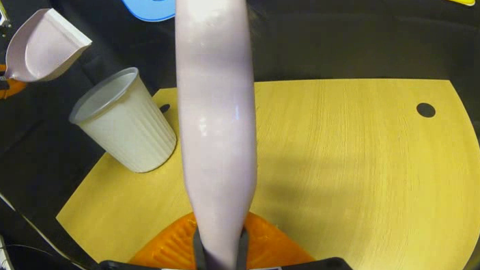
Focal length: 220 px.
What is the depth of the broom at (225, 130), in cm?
10.0
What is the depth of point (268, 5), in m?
0.45
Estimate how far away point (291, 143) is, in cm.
42.5
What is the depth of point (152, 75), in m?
0.78
